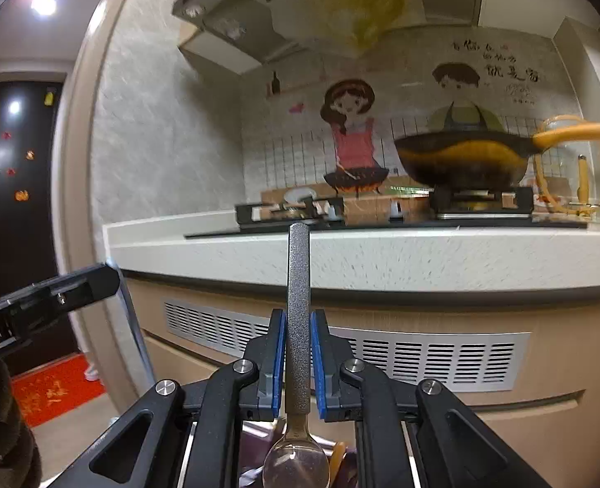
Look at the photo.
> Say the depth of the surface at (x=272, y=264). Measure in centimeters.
Maybe 27.7 cm.
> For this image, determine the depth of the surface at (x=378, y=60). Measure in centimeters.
Roughly 68.4 cm from the viewpoint.
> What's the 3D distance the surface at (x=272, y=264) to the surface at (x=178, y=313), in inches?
Around 10.4 in, point to point.
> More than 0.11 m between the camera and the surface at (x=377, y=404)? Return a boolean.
false
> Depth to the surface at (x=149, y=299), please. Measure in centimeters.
The surface at (x=149, y=299) sits about 47.2 cm away.
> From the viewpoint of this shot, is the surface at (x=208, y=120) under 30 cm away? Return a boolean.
false
